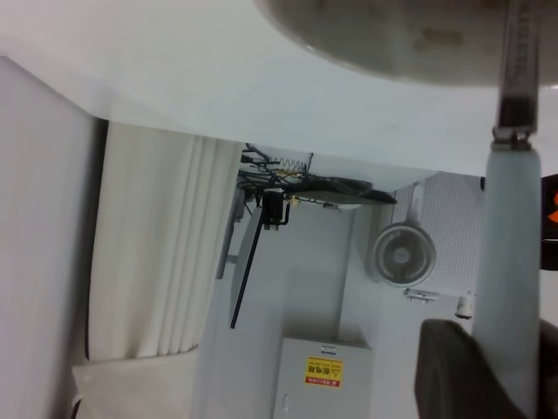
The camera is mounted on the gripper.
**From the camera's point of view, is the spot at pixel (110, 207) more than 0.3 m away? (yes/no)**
yes

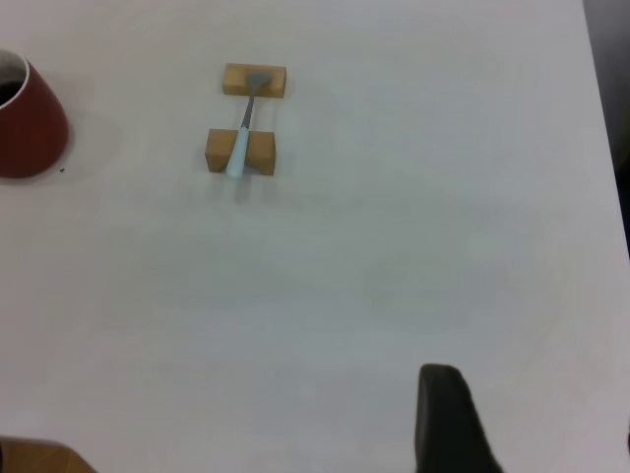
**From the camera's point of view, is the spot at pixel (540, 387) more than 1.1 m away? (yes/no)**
no

